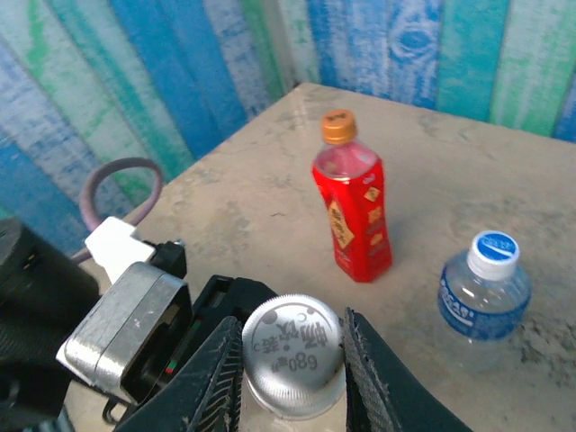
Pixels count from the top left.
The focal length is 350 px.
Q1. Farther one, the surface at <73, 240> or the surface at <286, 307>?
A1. the surface at <73, 240>

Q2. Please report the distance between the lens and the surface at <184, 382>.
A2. roughly 6.3 centimeters

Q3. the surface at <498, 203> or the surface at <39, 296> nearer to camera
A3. the surface at <39, 296>

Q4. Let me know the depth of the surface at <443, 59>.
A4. roughly 57.8 centimeters

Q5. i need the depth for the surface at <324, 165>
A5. roughly 32.9 centimeters

